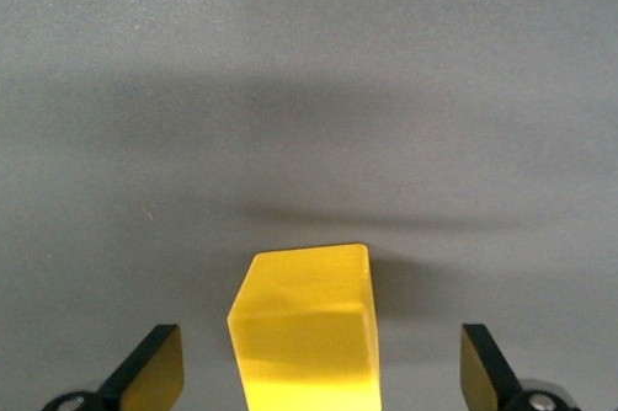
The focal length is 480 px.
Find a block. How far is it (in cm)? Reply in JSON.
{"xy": [303, 327], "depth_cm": 16.2}
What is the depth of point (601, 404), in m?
0.230
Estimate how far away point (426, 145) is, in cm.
19.4
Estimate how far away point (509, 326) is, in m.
0.218
